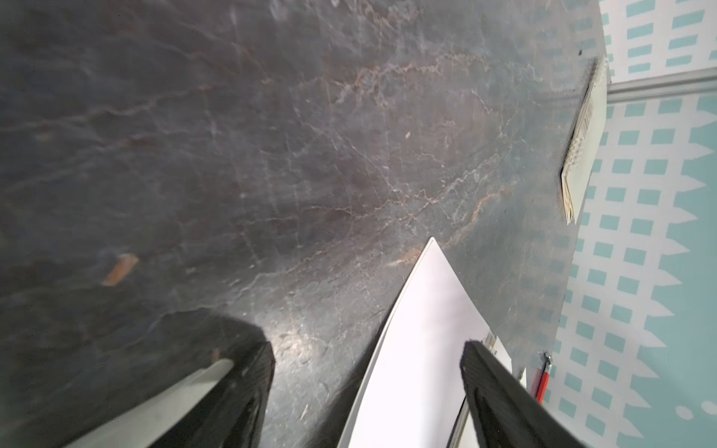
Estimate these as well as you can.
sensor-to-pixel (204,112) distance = 3 inches
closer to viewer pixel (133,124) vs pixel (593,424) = Pixel (133,124)
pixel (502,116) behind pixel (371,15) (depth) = 4 inches
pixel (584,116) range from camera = 15 inches
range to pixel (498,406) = 3 inches
